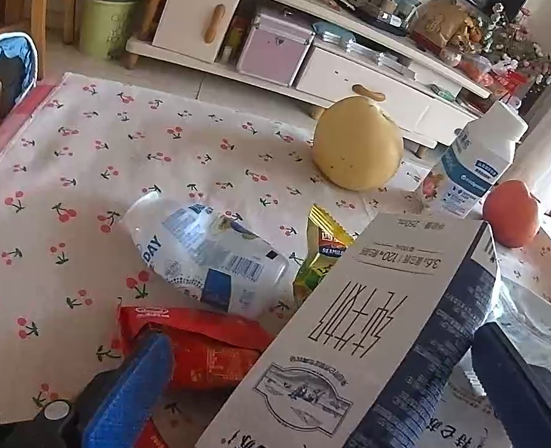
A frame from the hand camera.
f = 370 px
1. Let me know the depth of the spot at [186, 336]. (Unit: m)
0.153 m
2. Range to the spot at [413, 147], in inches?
62.3 in
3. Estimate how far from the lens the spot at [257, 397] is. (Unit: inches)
4.4 in
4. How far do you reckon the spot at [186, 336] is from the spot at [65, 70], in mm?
1332 mm
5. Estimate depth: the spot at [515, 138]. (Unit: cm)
27.9 cm
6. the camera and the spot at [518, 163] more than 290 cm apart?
No
